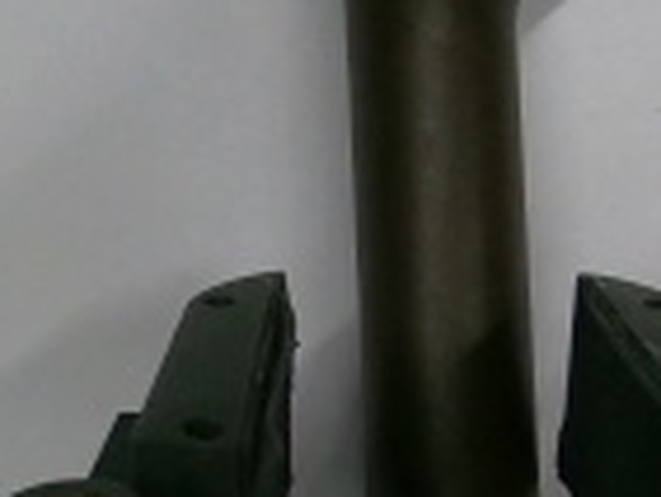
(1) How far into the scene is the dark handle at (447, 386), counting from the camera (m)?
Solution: 0.093 m
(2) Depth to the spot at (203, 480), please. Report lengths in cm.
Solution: 7.3 cm
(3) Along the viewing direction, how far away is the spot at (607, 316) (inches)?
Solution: 3.7 in
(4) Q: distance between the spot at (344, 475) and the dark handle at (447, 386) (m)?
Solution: 0.033 m
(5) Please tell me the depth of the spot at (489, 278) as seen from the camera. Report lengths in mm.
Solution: 96 mm
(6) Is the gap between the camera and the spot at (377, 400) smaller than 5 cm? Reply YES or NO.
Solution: NO
